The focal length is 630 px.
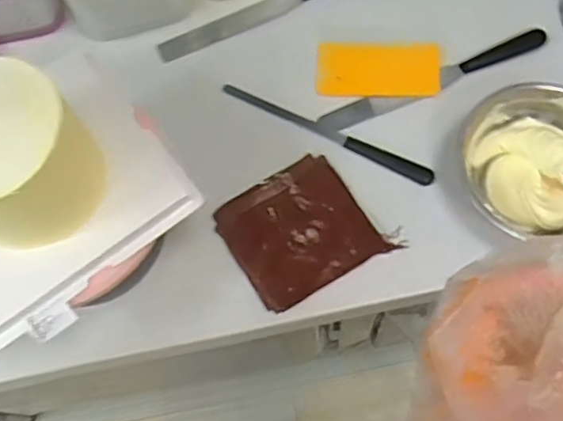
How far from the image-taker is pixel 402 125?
772 mm

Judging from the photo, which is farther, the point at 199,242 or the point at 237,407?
the point at 237,407

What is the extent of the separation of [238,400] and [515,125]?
0.907m

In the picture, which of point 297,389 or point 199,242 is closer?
point 199,242

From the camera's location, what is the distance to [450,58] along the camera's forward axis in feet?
2.639

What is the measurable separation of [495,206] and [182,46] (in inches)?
19.10

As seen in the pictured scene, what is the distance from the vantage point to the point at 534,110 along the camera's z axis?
72.1 centimetres

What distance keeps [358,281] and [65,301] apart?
30.2 cm

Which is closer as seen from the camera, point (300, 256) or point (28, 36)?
point (300, 256)

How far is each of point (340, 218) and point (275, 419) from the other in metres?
0.772

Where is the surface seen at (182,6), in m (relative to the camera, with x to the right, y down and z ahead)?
(-0.130, -0.270, 0.833)

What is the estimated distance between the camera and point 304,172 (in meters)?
0.737

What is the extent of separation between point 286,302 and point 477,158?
277mm

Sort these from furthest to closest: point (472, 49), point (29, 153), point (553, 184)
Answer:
point (472, 49)
point (553, 184)
point (29, 153)

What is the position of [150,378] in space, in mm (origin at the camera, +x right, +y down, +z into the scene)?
(-287, 371, 1416)

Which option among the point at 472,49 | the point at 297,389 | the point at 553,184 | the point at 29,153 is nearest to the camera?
the point at 29,153

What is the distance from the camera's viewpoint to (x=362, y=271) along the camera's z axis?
699 mm

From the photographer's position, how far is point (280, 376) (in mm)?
1364

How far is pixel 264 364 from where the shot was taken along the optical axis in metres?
1.377

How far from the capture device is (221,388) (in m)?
1.390

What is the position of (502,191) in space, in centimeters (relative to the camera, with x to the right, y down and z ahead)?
(25.6, -2.2, 71.0)

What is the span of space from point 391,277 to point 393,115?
20.9cm

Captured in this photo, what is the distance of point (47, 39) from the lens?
834 mm
